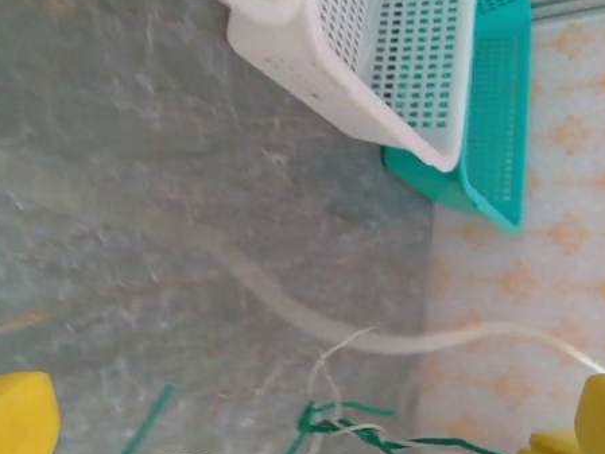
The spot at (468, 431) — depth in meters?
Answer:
Somewhere near 0.738 m.
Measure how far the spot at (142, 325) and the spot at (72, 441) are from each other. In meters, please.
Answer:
About 0.073 m.
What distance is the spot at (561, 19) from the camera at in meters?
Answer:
Depth: 0.760 m.
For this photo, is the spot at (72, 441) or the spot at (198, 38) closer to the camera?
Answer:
That's the spot at (72, 441).
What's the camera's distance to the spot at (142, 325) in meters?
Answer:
Depth: 0.334 m.
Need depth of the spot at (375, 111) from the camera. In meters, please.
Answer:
That's 0.359 m.
